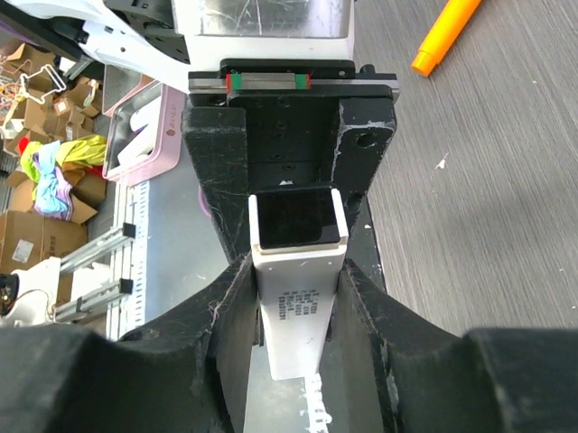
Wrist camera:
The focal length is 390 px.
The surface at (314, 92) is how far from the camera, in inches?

approx. 5.5 in

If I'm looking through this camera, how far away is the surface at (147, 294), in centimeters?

approx. 72.6 cm

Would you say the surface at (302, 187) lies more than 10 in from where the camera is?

no

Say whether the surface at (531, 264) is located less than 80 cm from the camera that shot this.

yes

